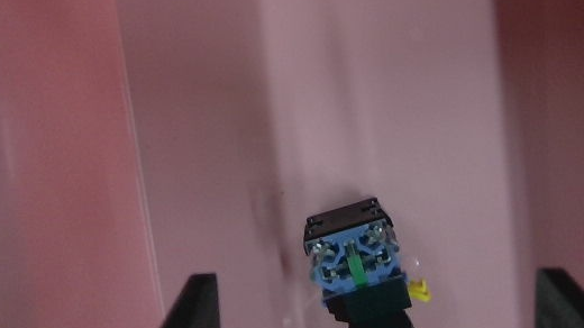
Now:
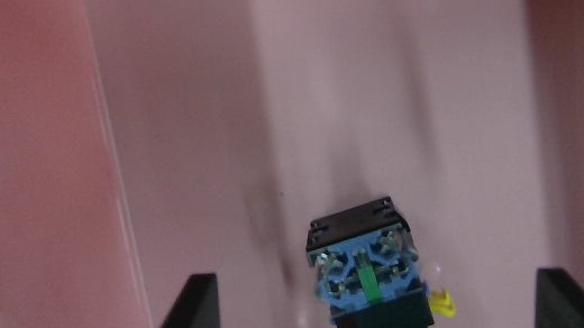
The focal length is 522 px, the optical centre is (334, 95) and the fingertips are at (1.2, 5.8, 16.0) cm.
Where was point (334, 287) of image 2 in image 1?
[327, 273]
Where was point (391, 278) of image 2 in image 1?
[376, 266]
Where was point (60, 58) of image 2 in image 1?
[96, 69]
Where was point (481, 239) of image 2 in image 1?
[454, 237]
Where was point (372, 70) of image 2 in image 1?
[364, 87]
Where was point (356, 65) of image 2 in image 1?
[351, 83]
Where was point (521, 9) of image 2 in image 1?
[494, 40]
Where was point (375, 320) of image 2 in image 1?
[361, 302]
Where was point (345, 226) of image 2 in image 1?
[337, 221]
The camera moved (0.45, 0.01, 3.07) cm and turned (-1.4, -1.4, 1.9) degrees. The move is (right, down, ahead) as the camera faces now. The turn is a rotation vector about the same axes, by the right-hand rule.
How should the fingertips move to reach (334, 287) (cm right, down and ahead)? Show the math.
Same point in image 1: (327, 273)
Lens distortion: small
Without the rotation = (327, 273) rotated by (1.4, 1.4, -1.9) degrees = (345, 259)
Parallax in y = 259 - 287 = -28 px
Pixels from centre = 259 - 95 = 164 px
Depth = (focal length * move down - pixels from centre * move ahead) / parallax = (522 * 0.01 - 164 * 3.07) / (-28) = (5.22 - 503.48) / (-28) = -498.26 / (-28) = 17.8 cm
Right of the camera = (x - centre x) * depth / focal length = (334 - 334) * 17.8 / 522 = 0.0 cm
Down from the camera = (y - centre y) * depth / focal length = (287 - 95) * 17.8 / 522 = 6.5 cm
From the fingertips = (right, down, depth) - fingertips = (0.0, 6.5, 17.8) - (1.2, 5.8, 16.0) = (-1.2, 0.7, 1.8) cm
Would the fingertips close on that exact spot? no
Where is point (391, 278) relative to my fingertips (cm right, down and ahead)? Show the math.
Same point in image 1: (376, 266)
Lens distortion: small
Without the rotation = (376, 266) rotated by (1.4, 1.4, -1.9) degrees = (394, 251)
Parallax in y = 251 - 278 = -27 px
Pixels from centre = 251 - 95 = 156 px
Depth = (focal length * move down - pixels from centre * move ahead) / parallax = (522 * 0.01 - 156 * 3.07) / (-27) = (5.22 - 478.92) / (-27) = -473.7 / (-27) = 17.5 cm
Right of the camera = (x - centre x) * depth / focal length = (391 - 334) * 17.5 / 522 = 1.9 cm
Down from the camera = (y - centre y) * depth / focal length = (278 - 95) * 17.5 / 522 = 6.1 cm
From the fingertips = (right, down, depth) - fingertips = (1.9, 6.1, 17.5) - (1.2, 5.8, 16.0) = (0.7, 0.3, 1.5) cm
Would the fingertips close on that exact spot? no
